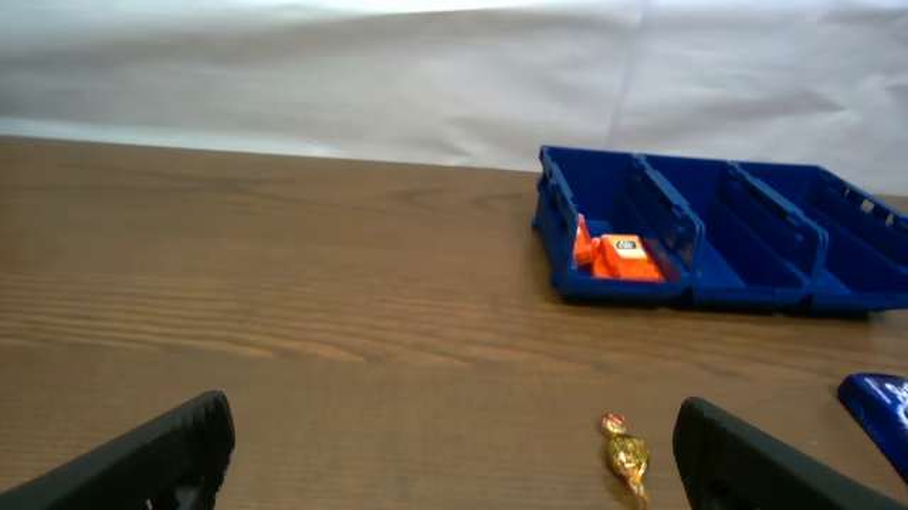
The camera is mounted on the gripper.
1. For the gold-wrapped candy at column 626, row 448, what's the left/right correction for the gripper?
0.10 metres to the right, approximately.
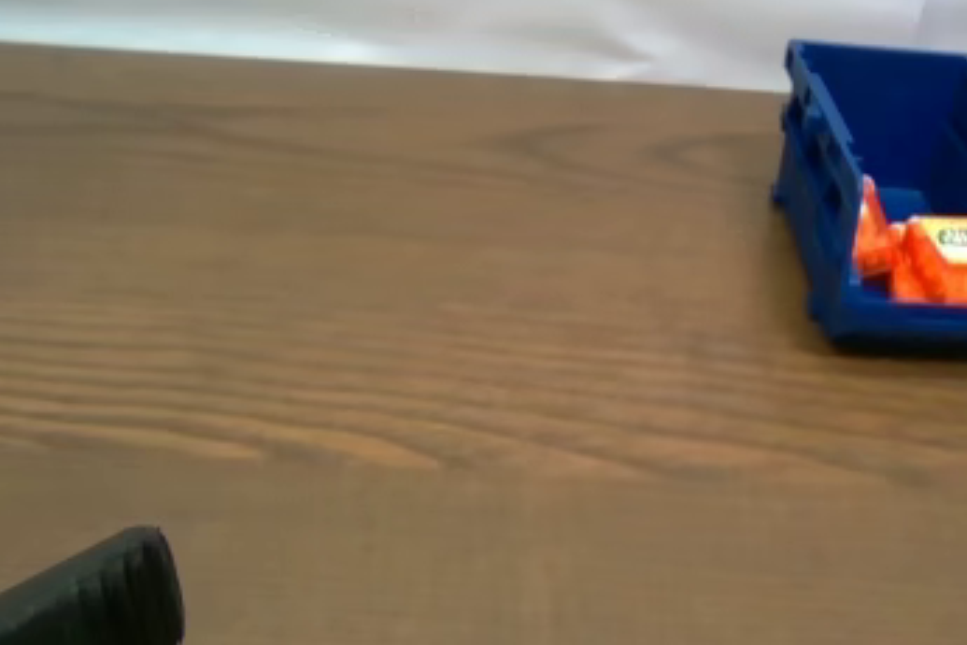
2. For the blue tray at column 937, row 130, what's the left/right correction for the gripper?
0.15 metres to the right, approximately.
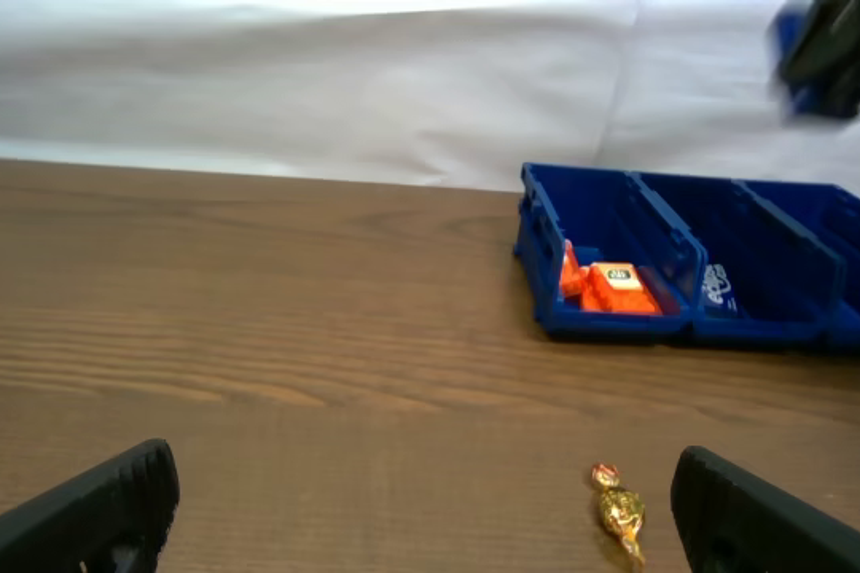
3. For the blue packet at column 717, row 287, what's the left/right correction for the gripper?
0.23 metres to the right, approximately.
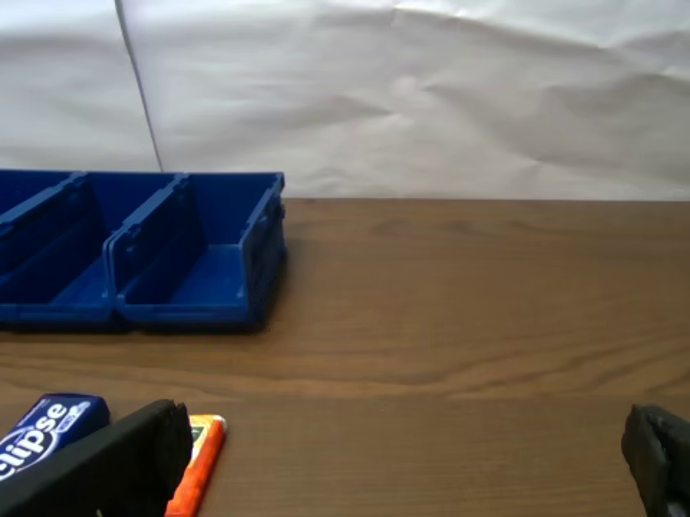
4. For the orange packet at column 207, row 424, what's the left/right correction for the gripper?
0.12 metres to the left, approximately.
